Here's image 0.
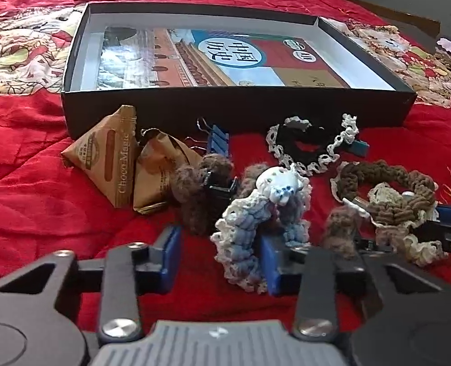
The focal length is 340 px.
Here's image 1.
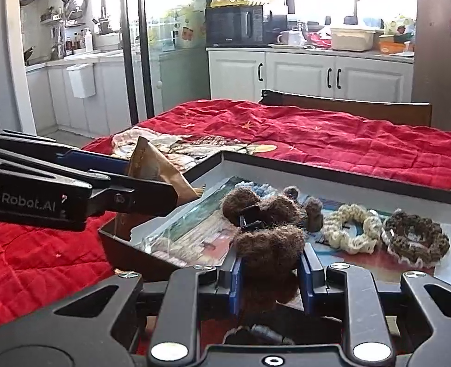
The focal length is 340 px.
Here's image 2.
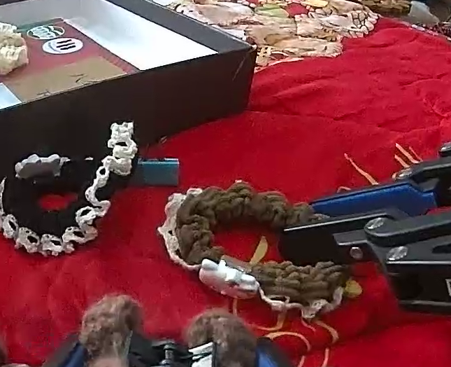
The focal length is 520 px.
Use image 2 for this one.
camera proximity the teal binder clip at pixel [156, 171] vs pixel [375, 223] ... pixel [375, 223]
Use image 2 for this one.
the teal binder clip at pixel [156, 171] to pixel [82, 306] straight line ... 8.5 cm
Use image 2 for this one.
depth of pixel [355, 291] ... 20.2 cm
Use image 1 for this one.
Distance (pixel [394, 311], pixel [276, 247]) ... 5.4 cm
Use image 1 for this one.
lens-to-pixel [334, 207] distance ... 36.9 cm
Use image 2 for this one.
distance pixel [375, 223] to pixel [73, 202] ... 11.8 cm
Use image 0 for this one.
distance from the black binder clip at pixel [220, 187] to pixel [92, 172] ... 8.0 cm
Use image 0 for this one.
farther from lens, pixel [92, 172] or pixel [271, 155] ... pixel [271, 155]
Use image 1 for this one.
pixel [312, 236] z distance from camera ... 33.2 cm
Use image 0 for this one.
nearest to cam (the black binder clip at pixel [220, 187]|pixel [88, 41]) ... the black binder clip at pixel [220, 187]
